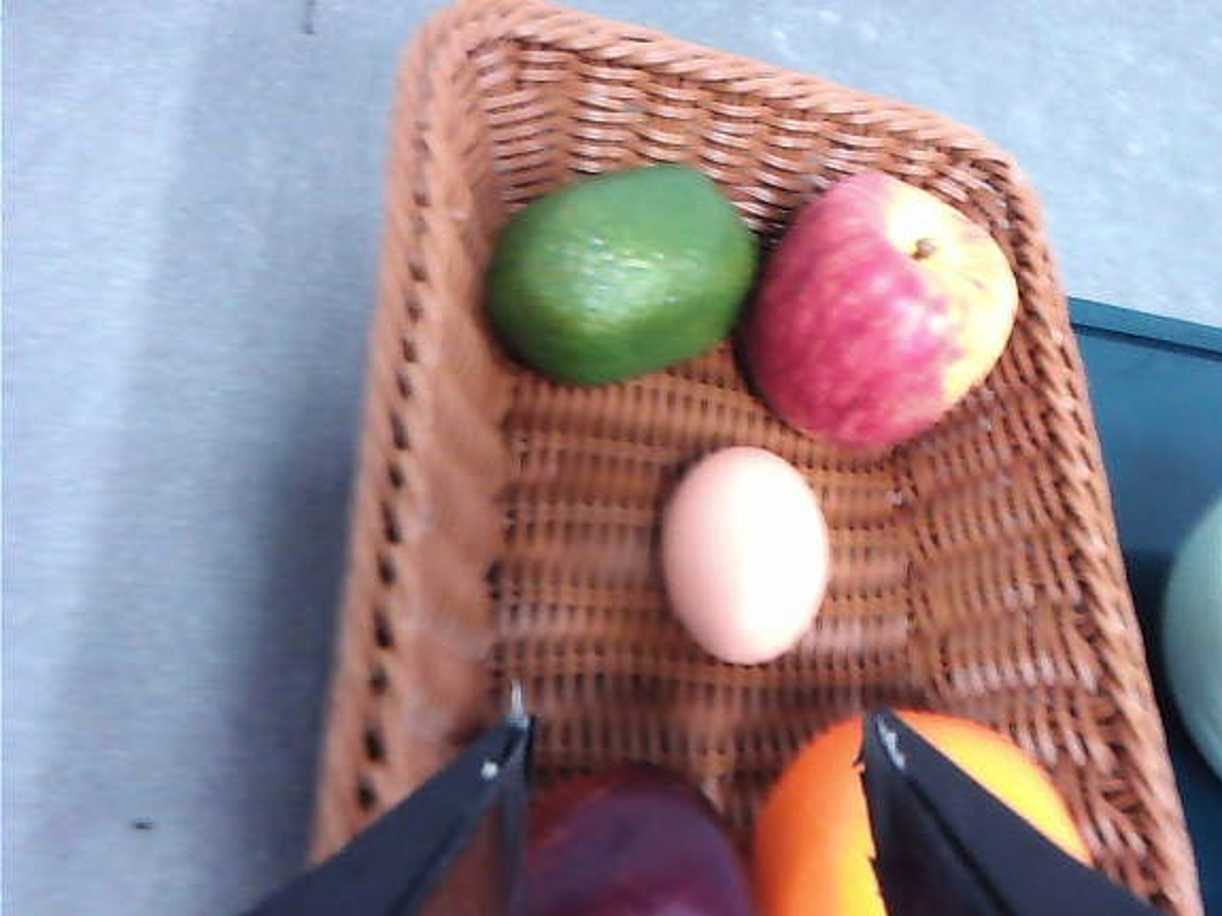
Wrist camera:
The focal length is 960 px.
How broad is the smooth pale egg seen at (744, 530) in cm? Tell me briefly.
Around 4.3 centimeters across.
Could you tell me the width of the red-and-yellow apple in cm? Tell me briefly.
Just about 6.6 centimeters.
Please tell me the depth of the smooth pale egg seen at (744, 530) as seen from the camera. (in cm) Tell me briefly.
The depth is 24.6 centimeters.
